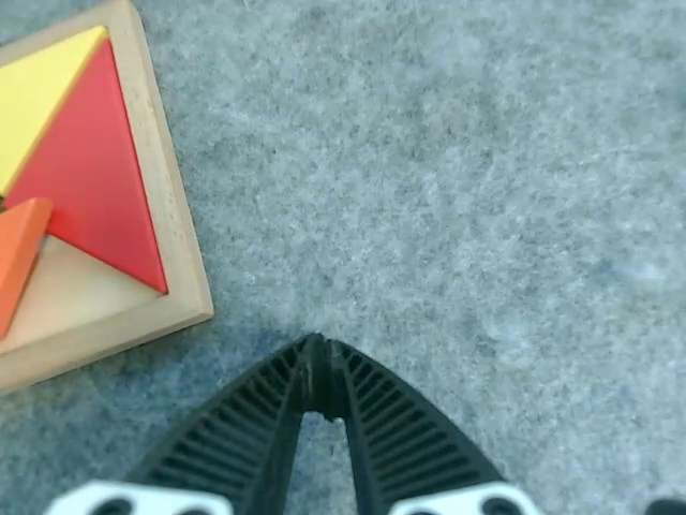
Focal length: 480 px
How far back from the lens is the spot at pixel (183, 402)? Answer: 14.5 cm
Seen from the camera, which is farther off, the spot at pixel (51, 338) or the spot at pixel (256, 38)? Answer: The spot at pixel (256, 38)
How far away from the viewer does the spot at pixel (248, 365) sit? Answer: 14.5 cm
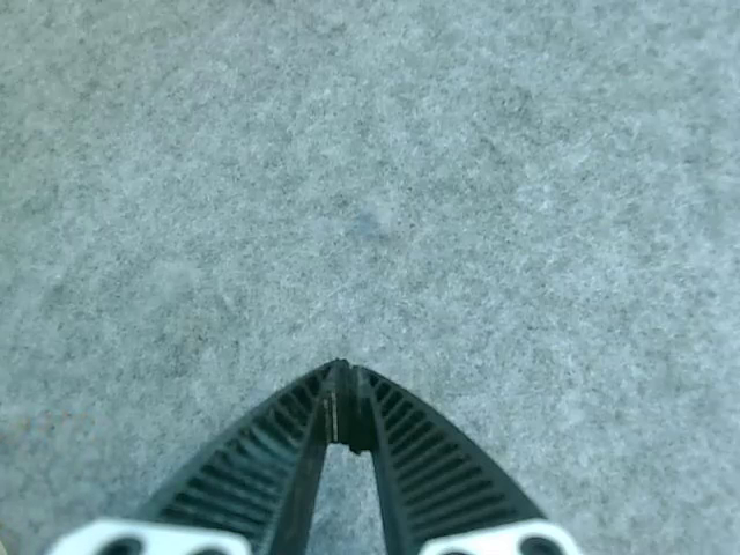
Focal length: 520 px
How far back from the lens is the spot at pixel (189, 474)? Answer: 8.6 cm
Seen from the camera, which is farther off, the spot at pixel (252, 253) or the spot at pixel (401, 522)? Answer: The spot at pixel (252, 253)
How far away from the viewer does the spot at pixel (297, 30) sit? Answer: 22.8 cm
